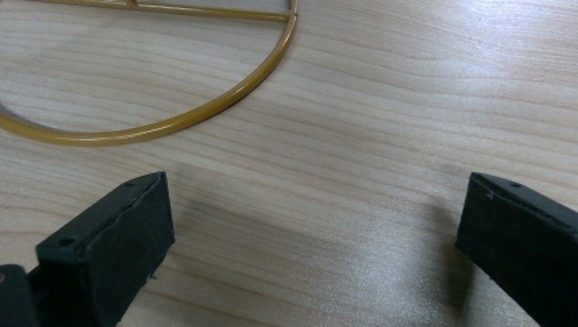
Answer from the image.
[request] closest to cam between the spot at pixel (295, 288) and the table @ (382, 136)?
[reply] The closer one is the spot at pixel (295, 288).
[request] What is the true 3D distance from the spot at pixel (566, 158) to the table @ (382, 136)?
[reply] Straight line: 2.7 inches.
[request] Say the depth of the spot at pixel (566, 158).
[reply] Roughly 4.4 inches from the viewpoint.
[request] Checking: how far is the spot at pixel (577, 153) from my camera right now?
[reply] Depth: 4.4 inches.
